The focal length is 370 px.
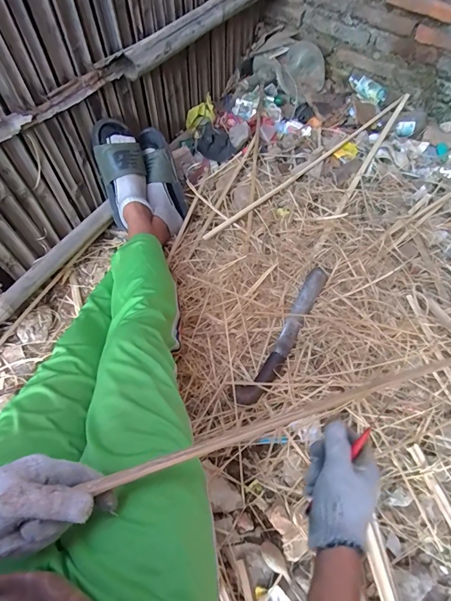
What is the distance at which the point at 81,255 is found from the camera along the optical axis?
1002 millimetres

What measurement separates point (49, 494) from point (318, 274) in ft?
2.44

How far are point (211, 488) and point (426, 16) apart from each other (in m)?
1.41

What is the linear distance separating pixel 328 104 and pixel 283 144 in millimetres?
244

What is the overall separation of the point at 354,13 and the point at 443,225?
0.76 metres

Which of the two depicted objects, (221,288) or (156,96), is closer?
(221,288)

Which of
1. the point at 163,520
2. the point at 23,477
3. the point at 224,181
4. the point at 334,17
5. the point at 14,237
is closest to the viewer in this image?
the point at 23,477

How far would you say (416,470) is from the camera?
2.348 feet

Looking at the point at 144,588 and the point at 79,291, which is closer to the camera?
the point at 144,588

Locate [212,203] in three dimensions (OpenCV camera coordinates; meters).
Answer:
(-0.040, -0.284, 1.089)

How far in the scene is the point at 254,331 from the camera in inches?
33.43

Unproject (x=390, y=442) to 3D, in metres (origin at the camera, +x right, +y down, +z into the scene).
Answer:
(0.331, 0.285, 0.746)

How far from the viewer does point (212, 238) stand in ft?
3.27

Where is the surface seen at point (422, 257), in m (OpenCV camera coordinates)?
(0.531, -0.117, 1.001)

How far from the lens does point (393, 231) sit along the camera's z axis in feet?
3.34

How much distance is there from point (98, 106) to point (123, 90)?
3.56 inches

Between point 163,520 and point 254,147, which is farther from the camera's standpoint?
point 254,147

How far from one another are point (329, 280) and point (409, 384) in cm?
29.2

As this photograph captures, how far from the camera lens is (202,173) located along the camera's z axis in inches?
45.02

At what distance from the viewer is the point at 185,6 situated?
95.2 cm

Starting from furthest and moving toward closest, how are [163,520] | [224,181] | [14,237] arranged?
[224,181], [14,237], [163,520]

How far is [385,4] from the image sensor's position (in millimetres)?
1133

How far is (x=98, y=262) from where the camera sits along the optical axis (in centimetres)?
102.3
